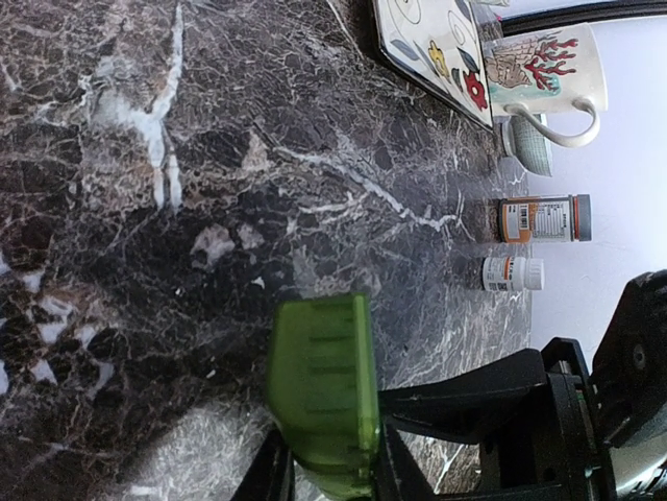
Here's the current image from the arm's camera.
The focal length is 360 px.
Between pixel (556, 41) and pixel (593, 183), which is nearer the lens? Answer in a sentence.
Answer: Of the two, pixel (593, 183) and pixel (556, 41), the one nearest the camera is pixel (556, 41).
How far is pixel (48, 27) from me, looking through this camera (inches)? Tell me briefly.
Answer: Pixel (48, 27) lies at roughly 2.5 inches from the camera.
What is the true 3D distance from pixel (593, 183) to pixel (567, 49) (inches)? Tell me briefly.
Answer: The straight-line distance between pixel (593, 183) and pixel (567, 49) is 16.1 inches.
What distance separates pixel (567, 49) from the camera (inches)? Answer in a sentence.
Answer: From the look of it, pixel (567, 49) is 9.5 inches from the camera.
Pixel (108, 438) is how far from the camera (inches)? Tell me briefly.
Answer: From the lens, pixel (108, 438) is about 3.1 inches away.
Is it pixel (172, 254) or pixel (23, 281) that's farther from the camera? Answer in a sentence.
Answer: Measured from the camera, the farther of pixel (172, 254) and pixel (23, 281) is pixel (172, 254).
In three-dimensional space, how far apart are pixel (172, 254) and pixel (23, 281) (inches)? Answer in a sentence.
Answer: The vector from pixel (172, 254) to pixel (23, 281) has a length of 1.7 inches.
